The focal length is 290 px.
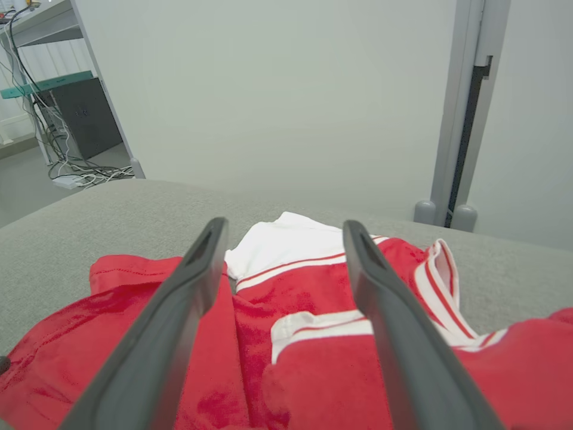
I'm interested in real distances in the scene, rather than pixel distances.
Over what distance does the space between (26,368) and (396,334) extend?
0.810 feet

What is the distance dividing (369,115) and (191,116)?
1.624 ft

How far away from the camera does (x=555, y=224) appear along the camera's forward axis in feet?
1.605

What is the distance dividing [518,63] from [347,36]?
273 millimetres

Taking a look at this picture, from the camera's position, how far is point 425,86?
1.605 feet

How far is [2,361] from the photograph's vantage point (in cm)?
17.7

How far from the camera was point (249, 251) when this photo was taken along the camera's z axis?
0.283m

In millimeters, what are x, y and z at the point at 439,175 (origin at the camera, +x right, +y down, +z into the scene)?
(290, -75, 549)

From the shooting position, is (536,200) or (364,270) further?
(536,200)

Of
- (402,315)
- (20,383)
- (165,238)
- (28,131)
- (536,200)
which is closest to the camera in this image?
(402,315)

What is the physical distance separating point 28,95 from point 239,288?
1.954m

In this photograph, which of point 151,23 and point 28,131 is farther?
point 28,131

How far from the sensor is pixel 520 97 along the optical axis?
43.4 cm

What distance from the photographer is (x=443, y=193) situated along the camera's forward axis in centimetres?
56.2

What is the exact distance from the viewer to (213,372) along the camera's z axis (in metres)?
0.173

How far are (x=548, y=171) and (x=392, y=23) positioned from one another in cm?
35.2

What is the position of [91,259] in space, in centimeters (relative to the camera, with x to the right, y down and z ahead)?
(-21.3, 4.8, 31.7)

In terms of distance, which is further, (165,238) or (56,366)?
(165,238)

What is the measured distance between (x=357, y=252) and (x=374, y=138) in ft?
1.752

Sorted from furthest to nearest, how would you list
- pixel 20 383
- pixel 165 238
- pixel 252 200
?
pixel 252 200 → pixel 165 238 → pixel 20 383

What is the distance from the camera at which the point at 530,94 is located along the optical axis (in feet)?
1.395

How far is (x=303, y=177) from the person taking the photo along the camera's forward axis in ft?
2.314

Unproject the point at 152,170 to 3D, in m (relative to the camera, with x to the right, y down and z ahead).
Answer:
(-0.475, -0.158, 1.033)
